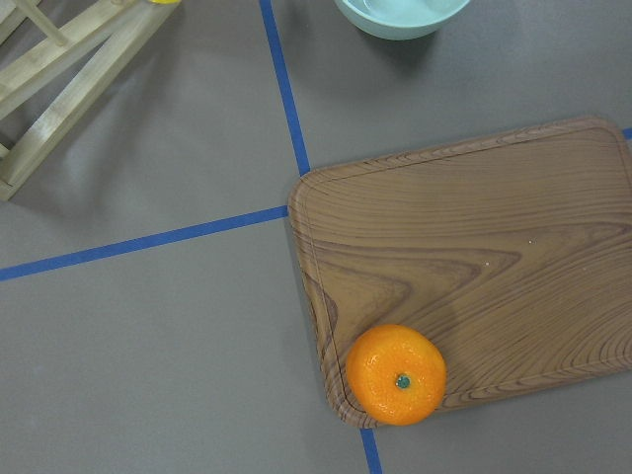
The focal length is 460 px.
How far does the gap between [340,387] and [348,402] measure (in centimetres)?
1.3

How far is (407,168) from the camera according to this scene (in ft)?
1.287

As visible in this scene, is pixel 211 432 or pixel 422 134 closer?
pixel 211 432

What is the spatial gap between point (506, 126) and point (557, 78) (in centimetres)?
6.8

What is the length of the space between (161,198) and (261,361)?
0.164 m

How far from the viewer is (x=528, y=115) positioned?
1.349 ft

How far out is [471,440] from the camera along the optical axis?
0.377 meters

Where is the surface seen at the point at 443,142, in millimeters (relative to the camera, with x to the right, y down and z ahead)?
(113, -86, 407)

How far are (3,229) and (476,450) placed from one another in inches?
17.29

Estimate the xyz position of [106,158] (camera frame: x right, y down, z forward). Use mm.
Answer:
(-184, -71, 401)

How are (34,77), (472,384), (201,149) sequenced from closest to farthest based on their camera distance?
1. (34,77)
2. (472,384)
3. (201,149)

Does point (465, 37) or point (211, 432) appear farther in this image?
point (465, 37)

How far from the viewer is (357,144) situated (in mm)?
406

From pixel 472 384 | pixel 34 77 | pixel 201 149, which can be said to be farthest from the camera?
pixel 201 149

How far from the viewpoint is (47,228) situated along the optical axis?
393 mm

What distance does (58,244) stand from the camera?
0.391 m

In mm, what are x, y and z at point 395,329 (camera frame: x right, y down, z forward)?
(59, 67, 342)

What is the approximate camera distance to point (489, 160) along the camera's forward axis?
39.5cm

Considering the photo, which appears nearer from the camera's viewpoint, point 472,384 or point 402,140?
point 472,384

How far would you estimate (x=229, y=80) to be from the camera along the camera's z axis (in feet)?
1.351

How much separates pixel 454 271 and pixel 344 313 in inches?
3.89

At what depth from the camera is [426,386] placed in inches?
12.70

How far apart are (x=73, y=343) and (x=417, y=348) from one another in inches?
11.00
